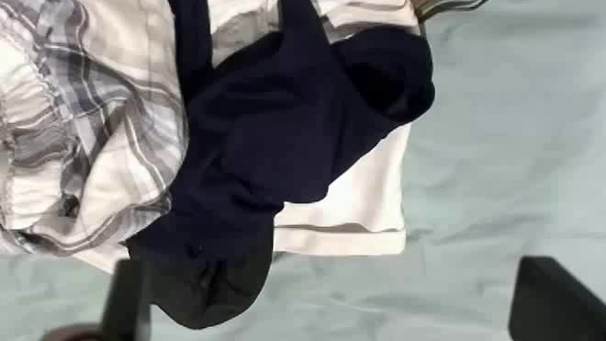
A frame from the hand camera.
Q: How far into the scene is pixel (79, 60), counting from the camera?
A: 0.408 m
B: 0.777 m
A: A
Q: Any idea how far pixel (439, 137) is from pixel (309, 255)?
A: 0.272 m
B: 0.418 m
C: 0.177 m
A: C
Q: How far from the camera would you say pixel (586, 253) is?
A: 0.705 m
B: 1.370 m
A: A
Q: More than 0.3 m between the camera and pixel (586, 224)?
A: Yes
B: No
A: A
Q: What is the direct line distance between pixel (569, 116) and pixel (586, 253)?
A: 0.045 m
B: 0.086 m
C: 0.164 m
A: C
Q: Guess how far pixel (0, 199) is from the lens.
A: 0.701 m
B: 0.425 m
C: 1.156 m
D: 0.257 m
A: B
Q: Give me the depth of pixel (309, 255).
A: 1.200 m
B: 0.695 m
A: B
